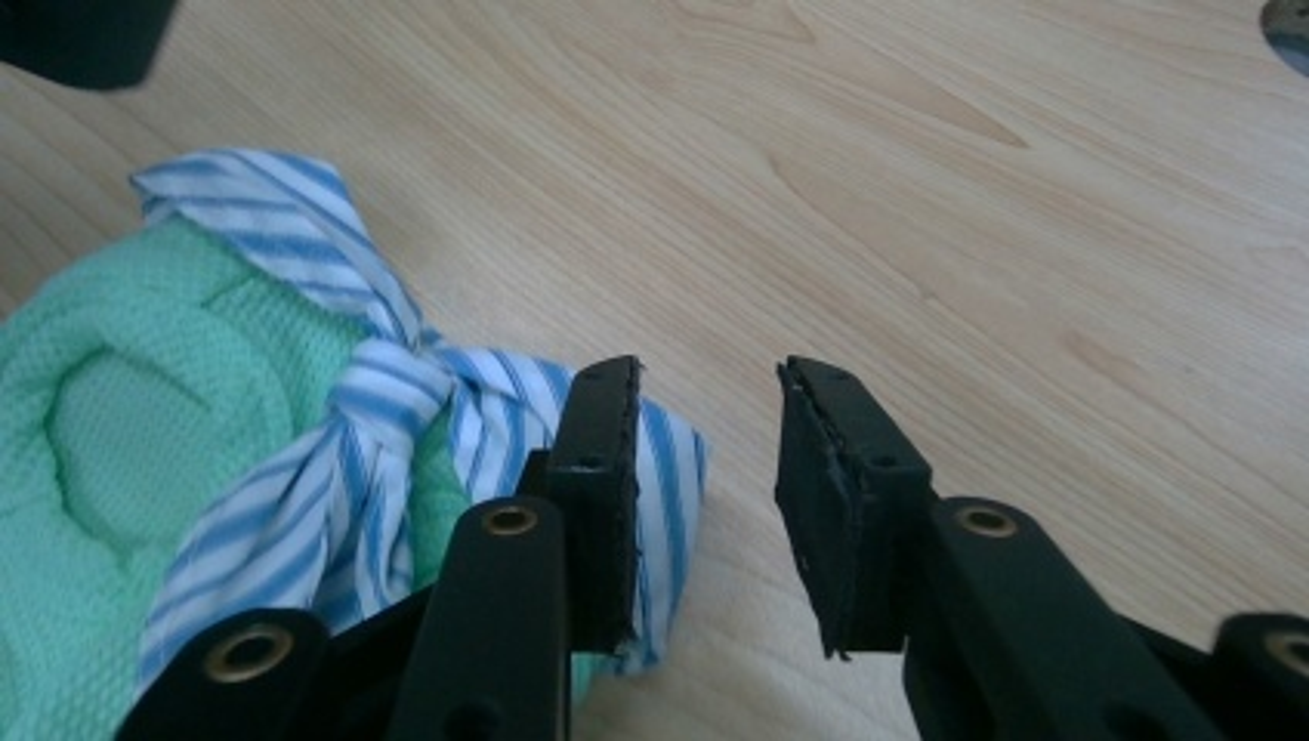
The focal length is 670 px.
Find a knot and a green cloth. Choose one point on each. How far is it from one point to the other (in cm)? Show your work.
Knot: at (393, 390), depth ≈ 13.5 cm
Green cloth: at (174, 359), depth ≈ 13.8 cm
Difference across the image ≈ 4.7 cm
Depth difference = 13.8 - 13.5 = 0.3 cm
Distance = √(difference across the image² + depth difference²) = √(4.7² + 0.3²) = 4.7 cm
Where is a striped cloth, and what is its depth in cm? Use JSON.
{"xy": [297, 541], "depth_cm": 11.3}
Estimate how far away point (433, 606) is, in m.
0.057
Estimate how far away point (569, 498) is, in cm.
7.4
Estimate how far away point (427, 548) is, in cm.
12.4
